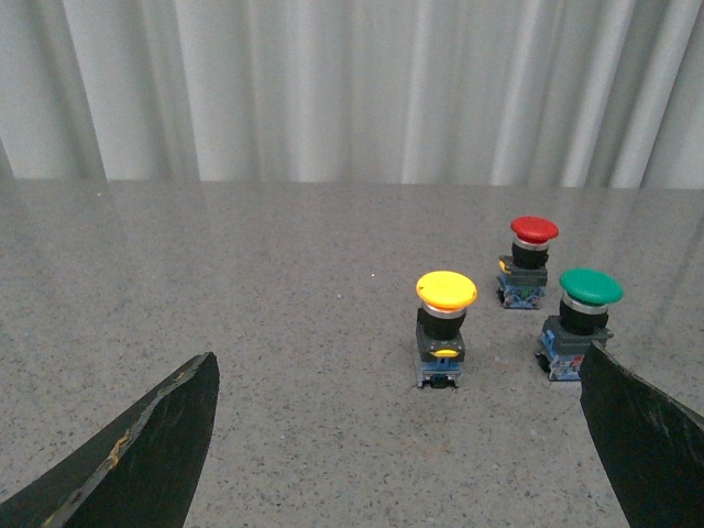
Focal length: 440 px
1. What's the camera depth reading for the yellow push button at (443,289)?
Roughly 0.278 m from the viewpoint.
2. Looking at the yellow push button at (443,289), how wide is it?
My estimate is 0.038 m.
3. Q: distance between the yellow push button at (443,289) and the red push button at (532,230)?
Approximately 0.126 m.
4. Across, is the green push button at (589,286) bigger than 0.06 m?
no
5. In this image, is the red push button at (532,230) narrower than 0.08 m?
yes
